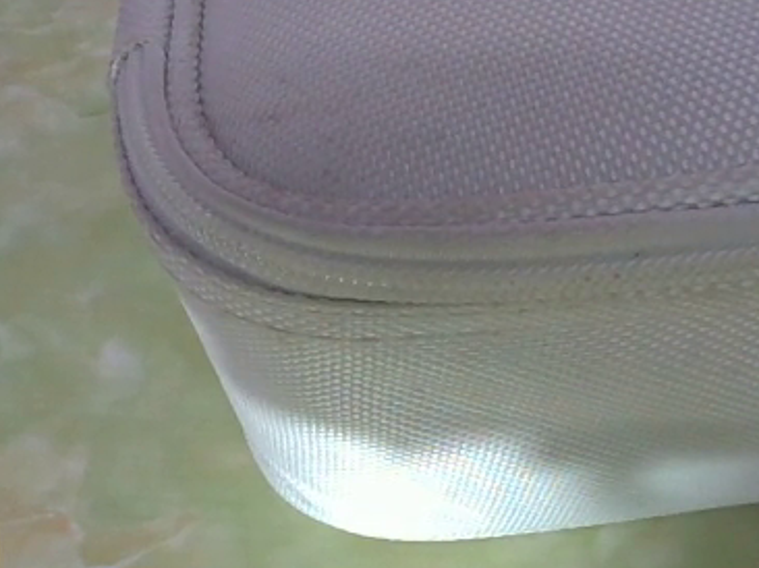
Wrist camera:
Based on the wrist camera, what up or down move of the end effector aligns it with the white woven fabric case seen at (552, 32)?
Answer:
Up 0.039 m
The gripper needs to line up with the white woven fabric case seen at (552, 32); what side-to-side move does that take?
Answer:
Right 0.021 m
